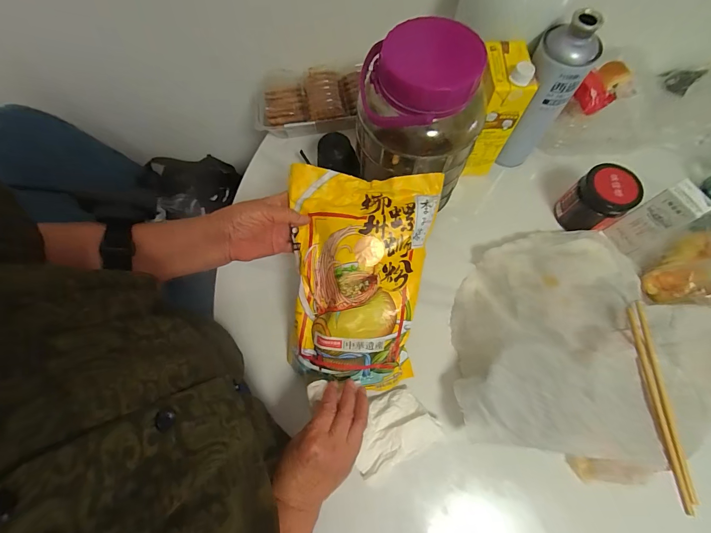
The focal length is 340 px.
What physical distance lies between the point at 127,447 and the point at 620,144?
0.787 m

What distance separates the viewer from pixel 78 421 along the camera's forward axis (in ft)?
0.533

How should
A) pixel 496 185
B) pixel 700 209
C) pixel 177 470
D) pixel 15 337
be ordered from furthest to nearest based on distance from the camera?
pixel 496 185, pixel 700 209, pixel 177 470, pixel 15 337

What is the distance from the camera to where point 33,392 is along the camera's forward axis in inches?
5.94

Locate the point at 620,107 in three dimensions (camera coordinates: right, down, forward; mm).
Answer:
(462, -278, 592)

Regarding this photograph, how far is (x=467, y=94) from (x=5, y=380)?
0.428 m

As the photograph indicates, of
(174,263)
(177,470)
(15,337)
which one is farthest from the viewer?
(174,263)

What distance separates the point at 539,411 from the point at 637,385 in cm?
13.7

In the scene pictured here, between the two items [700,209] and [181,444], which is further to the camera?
[700,209]

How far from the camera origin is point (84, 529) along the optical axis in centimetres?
15.0

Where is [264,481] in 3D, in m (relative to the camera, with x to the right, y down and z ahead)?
(-0.077, 0.180, 0.285)

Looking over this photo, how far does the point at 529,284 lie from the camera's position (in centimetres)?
51.5

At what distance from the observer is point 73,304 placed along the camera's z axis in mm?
189

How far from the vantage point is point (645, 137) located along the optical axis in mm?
588

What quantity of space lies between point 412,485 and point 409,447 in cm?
6.4

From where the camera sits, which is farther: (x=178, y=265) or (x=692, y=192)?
(x=692, y=192)

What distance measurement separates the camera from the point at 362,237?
0.412m

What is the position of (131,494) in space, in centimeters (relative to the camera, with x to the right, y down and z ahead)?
(-11.5, 11.7, 17.5)

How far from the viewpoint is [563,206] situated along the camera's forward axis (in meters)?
0.573

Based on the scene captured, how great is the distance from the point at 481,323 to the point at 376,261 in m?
0.199

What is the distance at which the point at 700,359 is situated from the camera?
17.35 inches

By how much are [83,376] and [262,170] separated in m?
0.584

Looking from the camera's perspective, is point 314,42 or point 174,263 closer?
point 174,263
